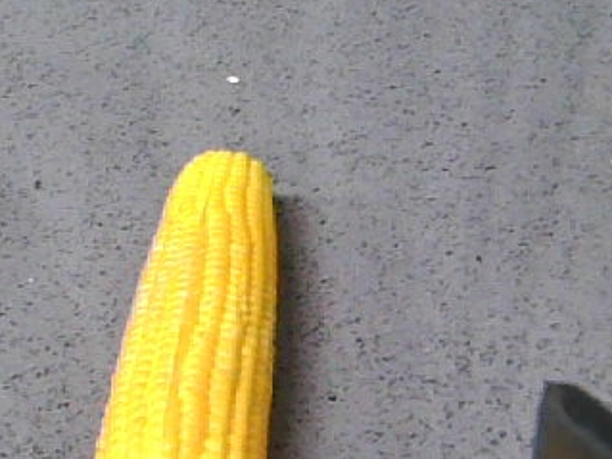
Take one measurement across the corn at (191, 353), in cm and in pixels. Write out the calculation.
Real size ≈ 4.9 cm
Opposite edges: (124, 338), (271, 373)
Size in the image = √((271 - 124)² + (373 - 338)²) = 151 px
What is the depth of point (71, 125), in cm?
44.7
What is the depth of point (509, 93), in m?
0.440
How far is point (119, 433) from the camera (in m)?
0.277
